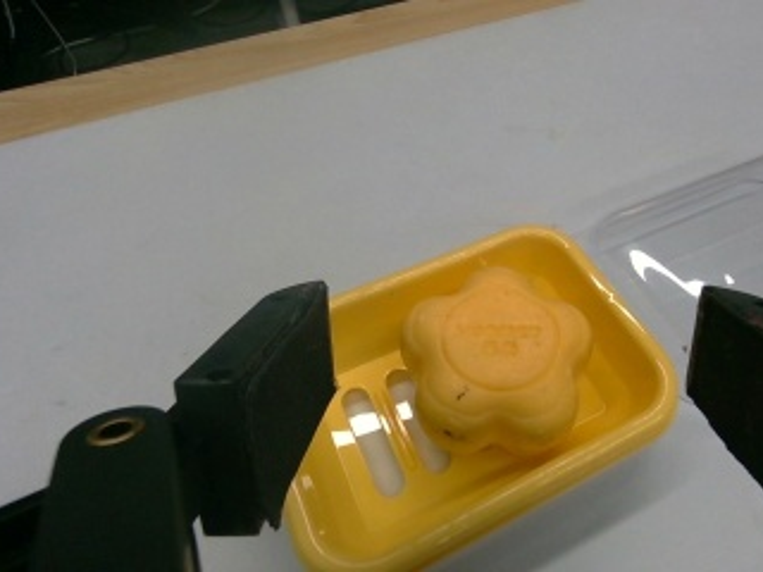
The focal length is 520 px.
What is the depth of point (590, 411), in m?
0.19
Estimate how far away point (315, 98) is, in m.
0.31
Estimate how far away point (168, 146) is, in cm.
28.3
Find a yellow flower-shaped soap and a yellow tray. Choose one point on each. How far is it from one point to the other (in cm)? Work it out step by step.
Yellow flower-shaped soap: at (497, 339), depth: about 16.4 cm
Yellow tray: at (380, 520), depth: about 16.9 cm
Offset in the image plane: about 7.1 cm
Depth offset = 16.9 - 16.4 = 0.5 cm
Straight-line distance = sqrt(offset in the image plane^2 + depth offset^2) = sqrt(7.1^2 + 0.5^2) = 7.1 cm
